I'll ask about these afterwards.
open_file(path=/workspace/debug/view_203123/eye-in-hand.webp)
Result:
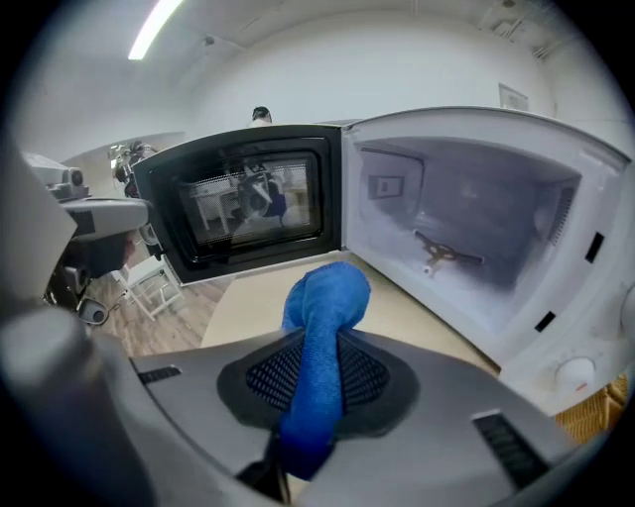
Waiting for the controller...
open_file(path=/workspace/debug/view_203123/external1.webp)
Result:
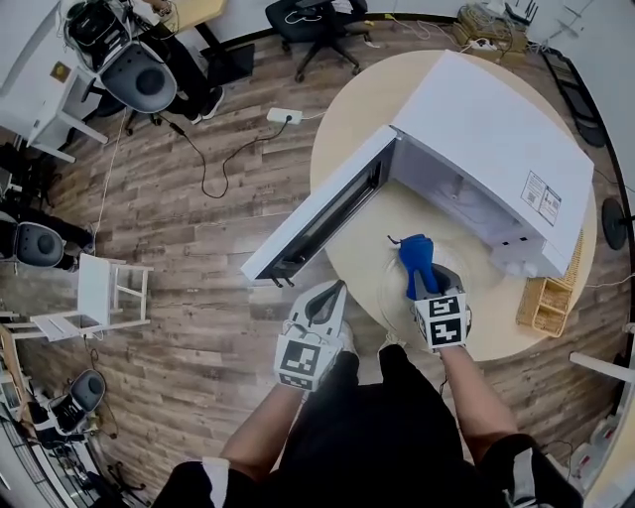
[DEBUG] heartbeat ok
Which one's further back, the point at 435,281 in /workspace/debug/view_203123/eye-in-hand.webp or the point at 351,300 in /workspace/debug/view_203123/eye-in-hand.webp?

That would be the point at 435,281 in /workspace/debug/view_203123/eye-in-hand.webp.

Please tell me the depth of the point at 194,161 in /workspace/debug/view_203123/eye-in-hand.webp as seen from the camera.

It's about 15.8 cm away.

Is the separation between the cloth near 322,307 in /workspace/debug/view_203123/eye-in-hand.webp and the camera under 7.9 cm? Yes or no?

no

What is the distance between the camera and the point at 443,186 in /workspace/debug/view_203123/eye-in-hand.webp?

Estimated at 30.1 cm.

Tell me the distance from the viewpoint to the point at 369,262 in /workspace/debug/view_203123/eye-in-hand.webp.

The camera is 27.4 cm from the point at 369,262 in /workspace/debug/view_203123/eye-in-hand.webp.

